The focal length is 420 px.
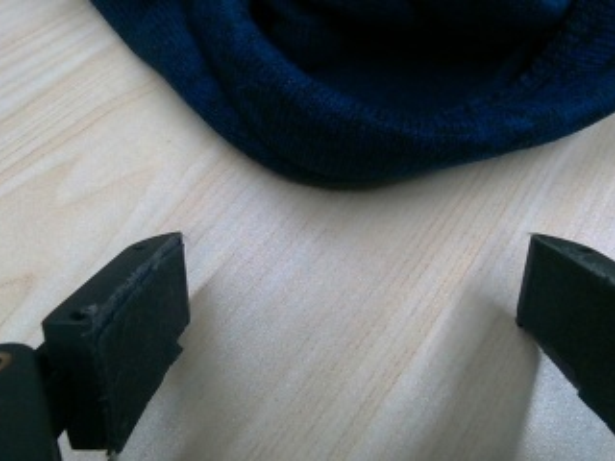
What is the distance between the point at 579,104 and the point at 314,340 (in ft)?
0.291

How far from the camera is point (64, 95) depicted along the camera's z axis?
0.459 ft

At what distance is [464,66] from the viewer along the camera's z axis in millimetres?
130

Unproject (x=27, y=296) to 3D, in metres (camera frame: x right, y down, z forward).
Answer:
(-0.071, 0.017, 0.107)

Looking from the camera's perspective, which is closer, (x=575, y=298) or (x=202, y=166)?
(x=575, y=298)

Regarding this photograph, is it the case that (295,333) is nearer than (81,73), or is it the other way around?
(295,333)

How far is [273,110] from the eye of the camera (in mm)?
115

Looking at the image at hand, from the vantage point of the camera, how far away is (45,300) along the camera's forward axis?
0.350 ft

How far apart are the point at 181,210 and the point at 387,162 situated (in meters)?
0.059

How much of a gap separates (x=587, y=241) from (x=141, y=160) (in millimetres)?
131

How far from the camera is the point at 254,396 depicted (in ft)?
0.314

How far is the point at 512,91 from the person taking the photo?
0.393 feet

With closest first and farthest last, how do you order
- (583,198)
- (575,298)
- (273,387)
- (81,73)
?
(575,298)
(273,387)
(583,198)
(81,73)

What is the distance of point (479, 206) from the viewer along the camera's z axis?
0.389ft

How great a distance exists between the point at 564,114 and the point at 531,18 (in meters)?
0.032

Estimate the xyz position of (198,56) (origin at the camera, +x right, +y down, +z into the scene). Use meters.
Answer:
(-0.034, -0.055, 0.132)

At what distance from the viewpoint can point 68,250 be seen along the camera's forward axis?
11.3 centimetres
